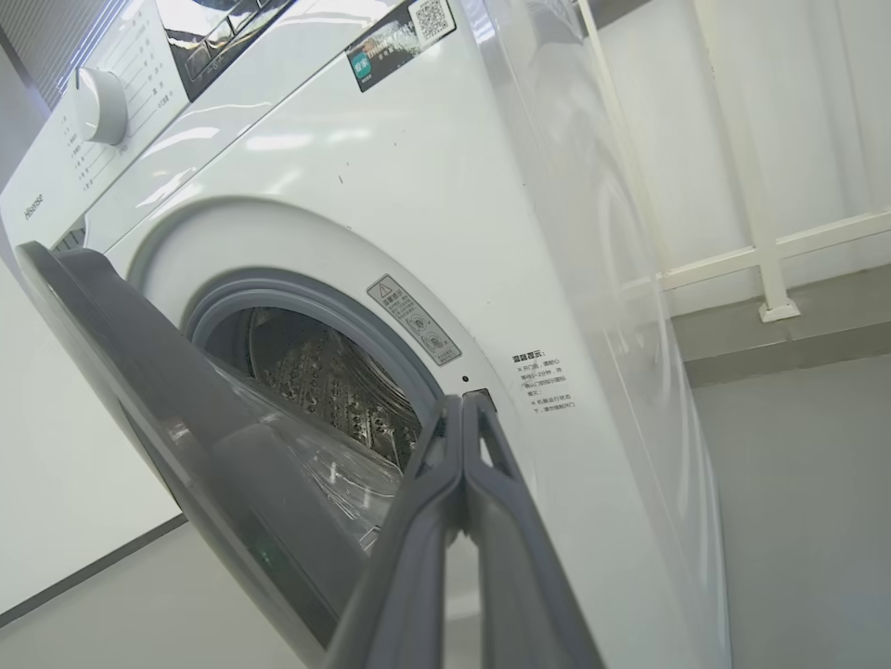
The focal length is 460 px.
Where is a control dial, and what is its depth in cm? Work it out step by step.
Location: (97, 104)
Opposite edges: (99, 69), (104, 143)
Apparent size = √((104 − 99)² + (143 − 69)²) = 74 px
Actual size ≈ 5.1 cm
Distance from the camera = focal length × actual size ÷ apparent size = 460 × 5.1 ÷ 74 = 31.7 cm
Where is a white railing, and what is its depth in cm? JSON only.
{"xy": [784, 242], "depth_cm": 82.1}
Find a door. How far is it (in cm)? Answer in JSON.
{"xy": [161, 373], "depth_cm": 17.6}
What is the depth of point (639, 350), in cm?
39.4
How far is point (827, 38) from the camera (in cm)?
70.6
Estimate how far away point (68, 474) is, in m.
1.364
